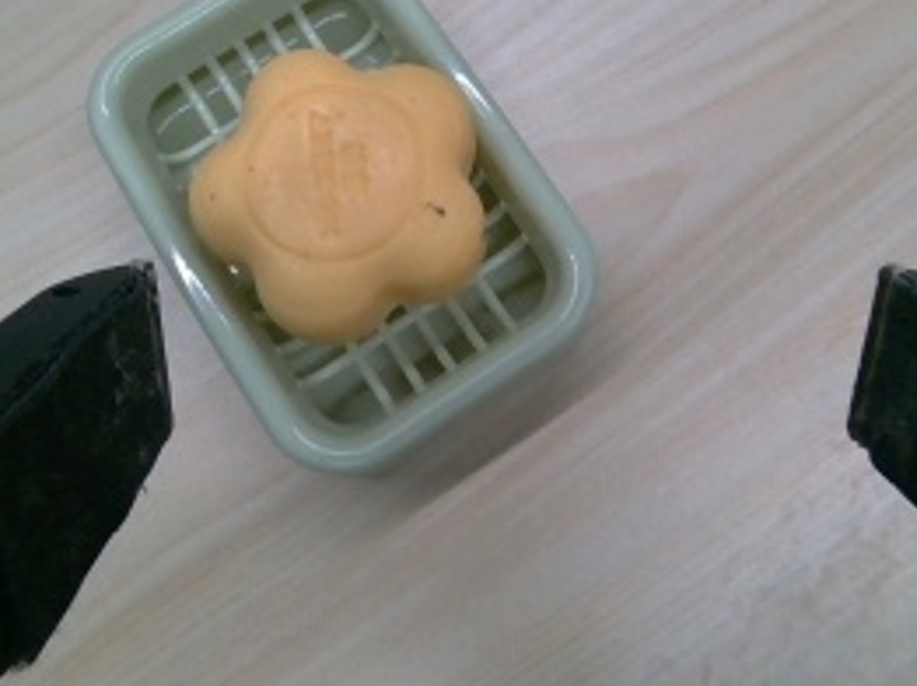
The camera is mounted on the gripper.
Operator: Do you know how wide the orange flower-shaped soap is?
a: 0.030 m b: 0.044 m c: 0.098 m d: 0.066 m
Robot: d: 0.066 m
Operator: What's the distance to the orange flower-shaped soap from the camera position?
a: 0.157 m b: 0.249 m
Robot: a: 0.157 m
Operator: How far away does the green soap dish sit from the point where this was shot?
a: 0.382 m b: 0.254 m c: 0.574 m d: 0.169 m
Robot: d: 0.169 m
